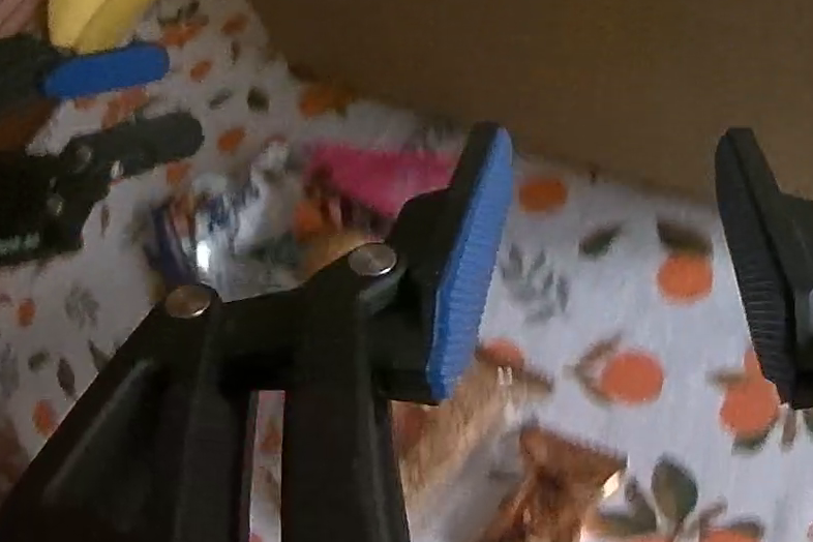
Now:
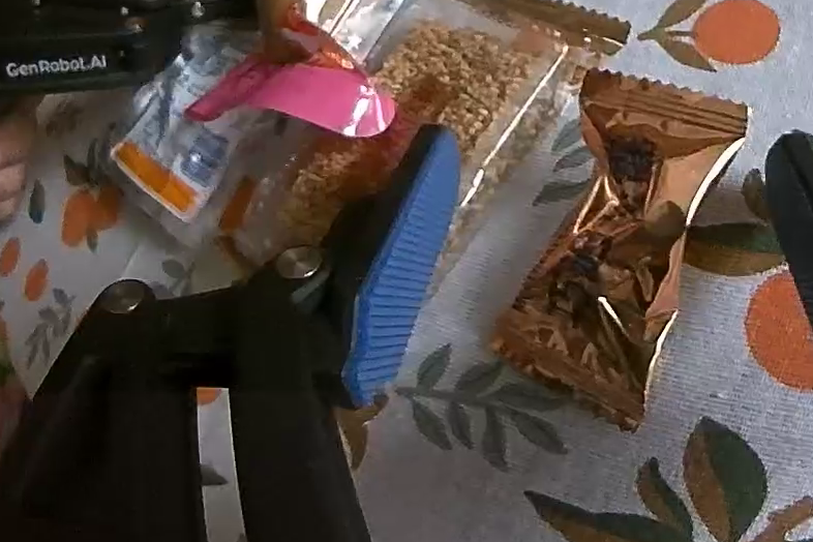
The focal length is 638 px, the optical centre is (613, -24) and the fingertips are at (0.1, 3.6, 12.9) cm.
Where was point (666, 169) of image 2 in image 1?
[570, 489]
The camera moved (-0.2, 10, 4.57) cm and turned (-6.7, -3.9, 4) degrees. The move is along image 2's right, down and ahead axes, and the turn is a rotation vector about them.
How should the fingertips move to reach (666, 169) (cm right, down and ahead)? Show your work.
Match in image 1: (570, 489)
Lens distortion: too large to triangulate
Estimated depth ≈ 11.4 cm
Right of the camera ≈ 1.0 cm
Down from the camera ≈ 3.6 cm
From the fingertips = (right, down, depth) - fingertips = (1.0, 3.6, 11.4) - (0.1, 3.6, 12.9) = (0.9, 0.0, -1.5) cm
Between the fingers? yes
